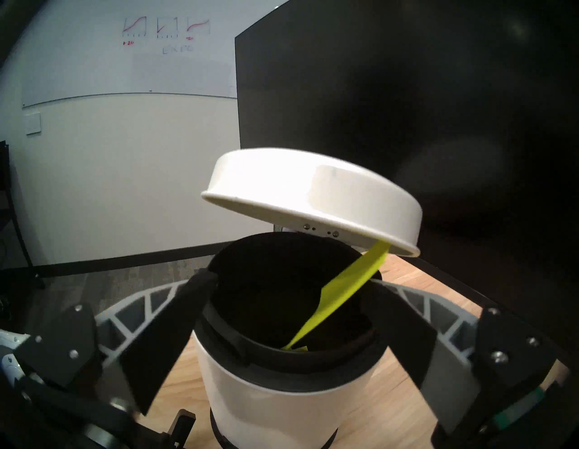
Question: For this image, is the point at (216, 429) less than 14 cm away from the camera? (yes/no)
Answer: No.

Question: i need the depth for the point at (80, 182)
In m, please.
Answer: About 1.225 m.

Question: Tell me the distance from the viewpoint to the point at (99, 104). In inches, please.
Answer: 43.3 in, roughly.

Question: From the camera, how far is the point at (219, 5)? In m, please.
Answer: That's 1.136 m.

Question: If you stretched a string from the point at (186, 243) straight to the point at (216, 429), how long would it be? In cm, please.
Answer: roughly 169.9 cm

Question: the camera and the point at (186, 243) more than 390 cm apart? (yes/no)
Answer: No.

